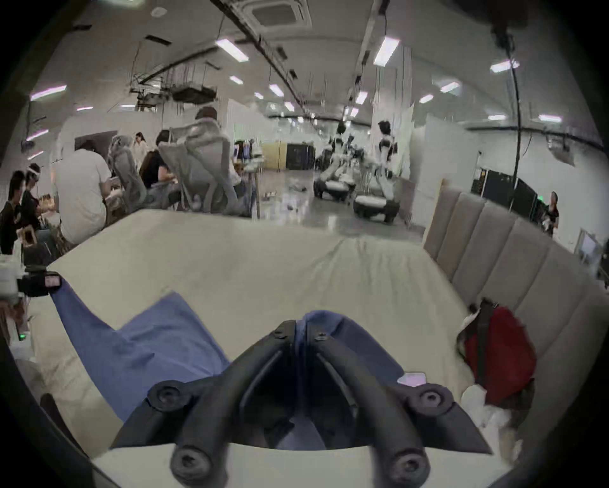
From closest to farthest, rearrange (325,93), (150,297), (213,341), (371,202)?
(213,341) < (150,297) < (371,202) < (325,93)

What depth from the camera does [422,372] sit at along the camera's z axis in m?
0.278

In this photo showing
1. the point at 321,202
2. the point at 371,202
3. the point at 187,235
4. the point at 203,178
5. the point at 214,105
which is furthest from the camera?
the point at 214,105

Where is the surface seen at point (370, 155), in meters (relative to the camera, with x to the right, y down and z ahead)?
(0.936, -1.255, 2.246)

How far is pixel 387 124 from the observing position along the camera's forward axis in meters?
2.064

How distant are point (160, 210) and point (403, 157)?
349.3 centimetres

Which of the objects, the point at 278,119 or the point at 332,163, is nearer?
the point at 332,163

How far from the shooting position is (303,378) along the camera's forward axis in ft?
0.273

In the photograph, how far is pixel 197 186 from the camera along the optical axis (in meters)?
1.020

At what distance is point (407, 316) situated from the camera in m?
0.435

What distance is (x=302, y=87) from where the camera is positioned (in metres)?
5.330

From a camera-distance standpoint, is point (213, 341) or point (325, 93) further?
point (325, 93)

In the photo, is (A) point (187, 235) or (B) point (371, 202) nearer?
(A) point (187, 235)

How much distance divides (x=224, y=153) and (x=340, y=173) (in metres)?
3.147

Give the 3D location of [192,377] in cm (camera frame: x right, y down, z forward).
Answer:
(-21.0, 24.9, 23.3)

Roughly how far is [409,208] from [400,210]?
0.396 m

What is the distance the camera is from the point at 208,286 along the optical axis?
0.478 meters

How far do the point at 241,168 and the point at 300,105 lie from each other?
641.6cm

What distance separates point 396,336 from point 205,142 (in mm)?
1162

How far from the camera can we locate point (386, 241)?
34.12 inches

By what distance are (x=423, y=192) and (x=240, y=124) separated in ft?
21.353

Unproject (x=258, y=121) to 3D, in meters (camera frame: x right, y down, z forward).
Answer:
(-1.777, -4.775, 5.862)

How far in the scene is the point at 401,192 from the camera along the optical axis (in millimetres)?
2932
